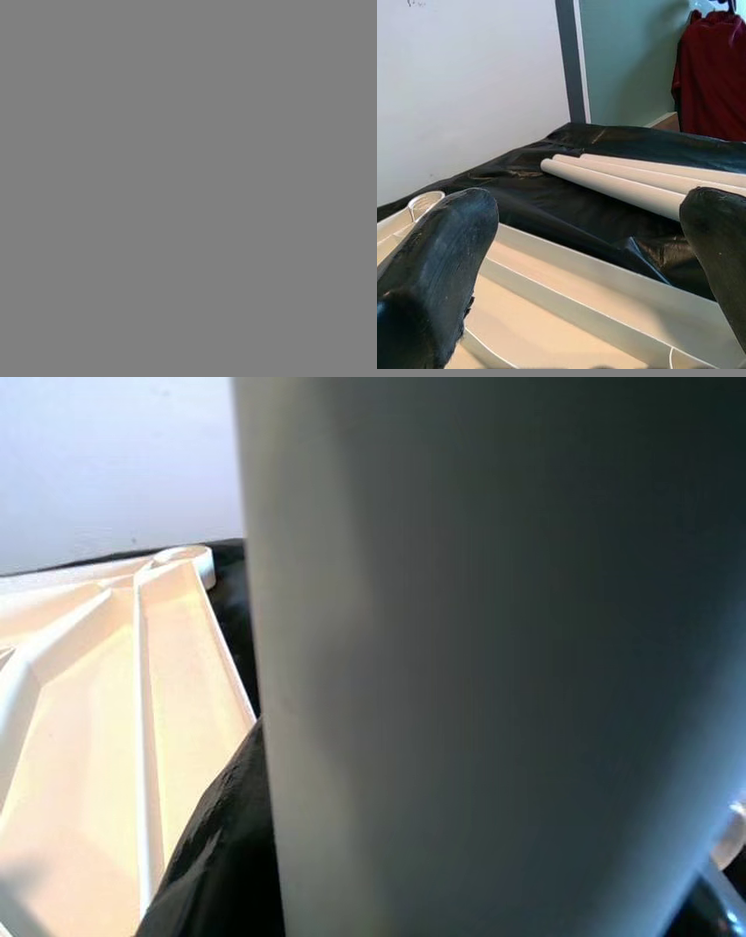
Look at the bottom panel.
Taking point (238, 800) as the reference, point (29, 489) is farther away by 495 millimetres.
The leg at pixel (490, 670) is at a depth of 52 millimetres.
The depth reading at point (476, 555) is 50 millimetres.
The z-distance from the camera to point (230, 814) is 60 millimetres.
